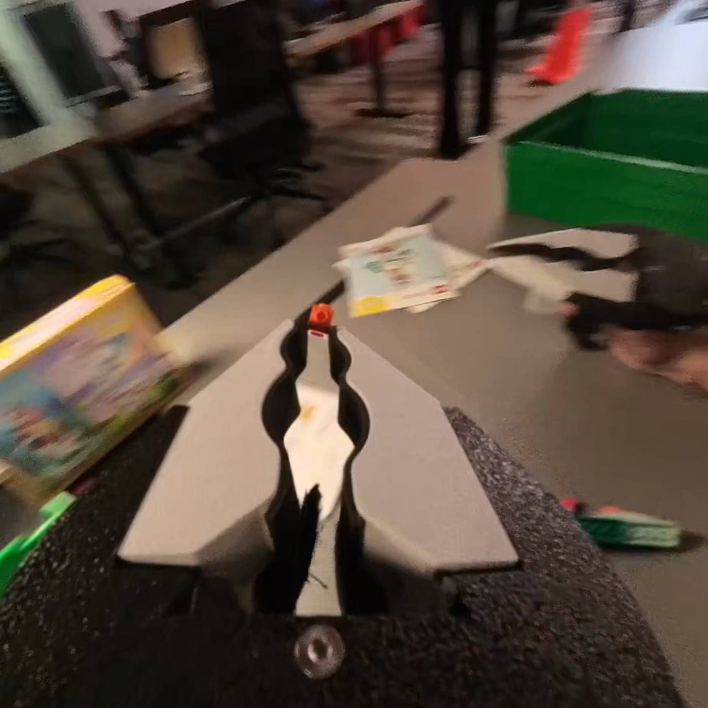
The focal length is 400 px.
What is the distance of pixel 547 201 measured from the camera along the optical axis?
23.03 inches

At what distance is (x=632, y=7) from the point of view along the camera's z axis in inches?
72.19

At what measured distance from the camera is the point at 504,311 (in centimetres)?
48.5

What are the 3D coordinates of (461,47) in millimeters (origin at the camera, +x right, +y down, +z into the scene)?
(591, -1752, 2477)

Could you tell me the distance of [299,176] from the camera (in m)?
2.812

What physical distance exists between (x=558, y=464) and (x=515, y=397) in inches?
2.92

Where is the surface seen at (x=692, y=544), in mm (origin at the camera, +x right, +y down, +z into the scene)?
(226, 130, 292)

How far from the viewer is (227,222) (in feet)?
7.670

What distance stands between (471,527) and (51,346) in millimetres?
390

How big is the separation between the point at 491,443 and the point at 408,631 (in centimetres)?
4.6

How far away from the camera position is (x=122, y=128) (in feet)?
6.135

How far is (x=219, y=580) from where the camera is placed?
5.7 cm

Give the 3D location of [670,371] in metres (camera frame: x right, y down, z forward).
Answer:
(0.263, 0.016, 0.370)

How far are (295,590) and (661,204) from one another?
538 millimetres

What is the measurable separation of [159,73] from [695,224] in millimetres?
2589

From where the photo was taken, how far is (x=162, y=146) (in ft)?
6.680

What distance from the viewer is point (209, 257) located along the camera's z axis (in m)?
2.274

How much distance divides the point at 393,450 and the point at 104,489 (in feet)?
0.184
